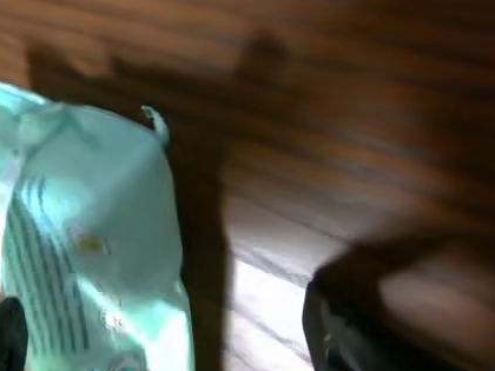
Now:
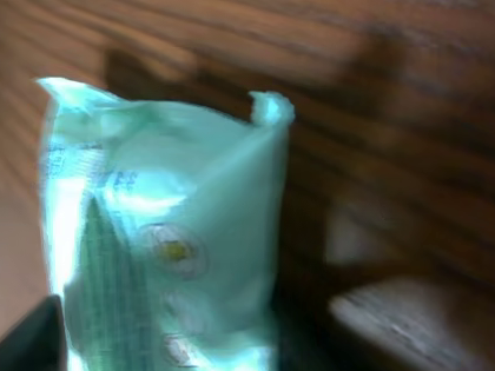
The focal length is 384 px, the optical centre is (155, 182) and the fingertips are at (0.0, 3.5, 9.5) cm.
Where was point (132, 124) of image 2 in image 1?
[48, 130]
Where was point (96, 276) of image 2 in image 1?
[26, 263]
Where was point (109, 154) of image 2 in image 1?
[24, 162]
